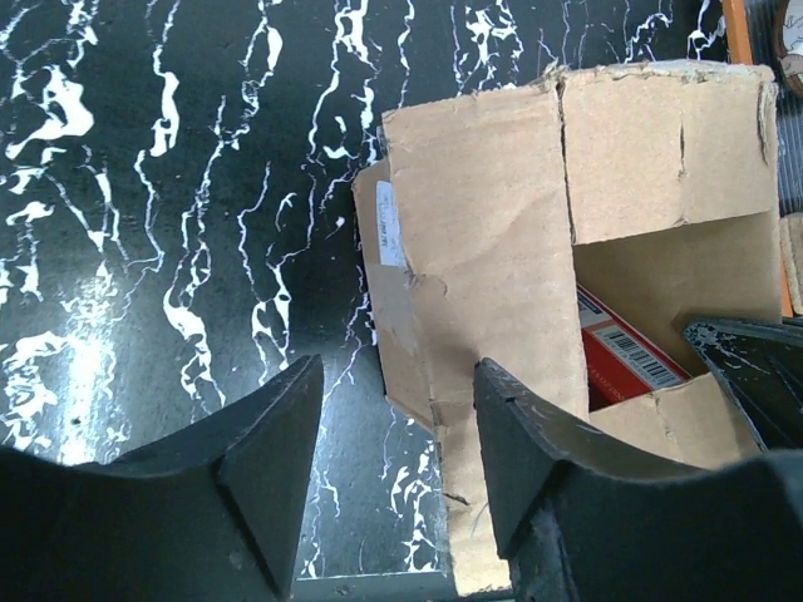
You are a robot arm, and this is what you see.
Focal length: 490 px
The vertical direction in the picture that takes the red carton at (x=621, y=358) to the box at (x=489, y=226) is up.
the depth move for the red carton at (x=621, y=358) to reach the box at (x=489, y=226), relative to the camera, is closer
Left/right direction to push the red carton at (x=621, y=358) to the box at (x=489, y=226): left.
